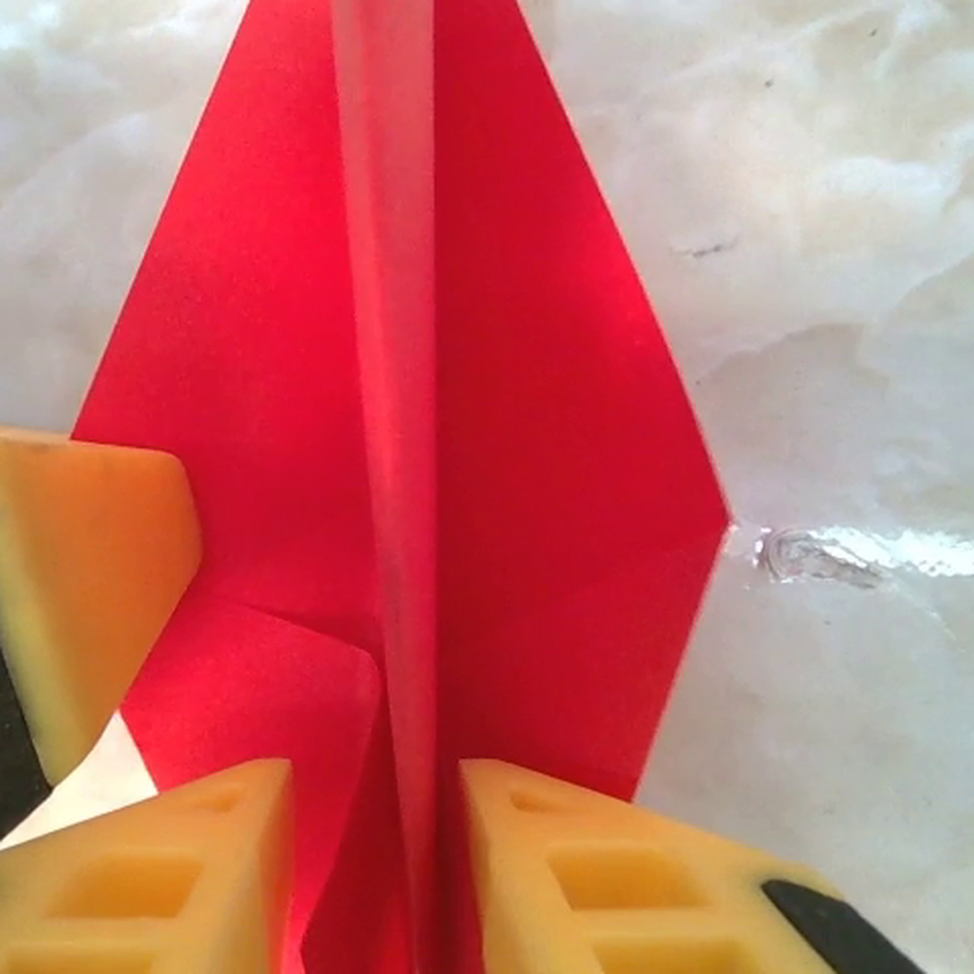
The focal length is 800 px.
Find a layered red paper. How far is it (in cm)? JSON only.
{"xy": [392, 343], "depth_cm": 11.0}
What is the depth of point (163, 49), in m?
0.127
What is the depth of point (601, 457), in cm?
10.7
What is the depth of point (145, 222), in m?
0.127
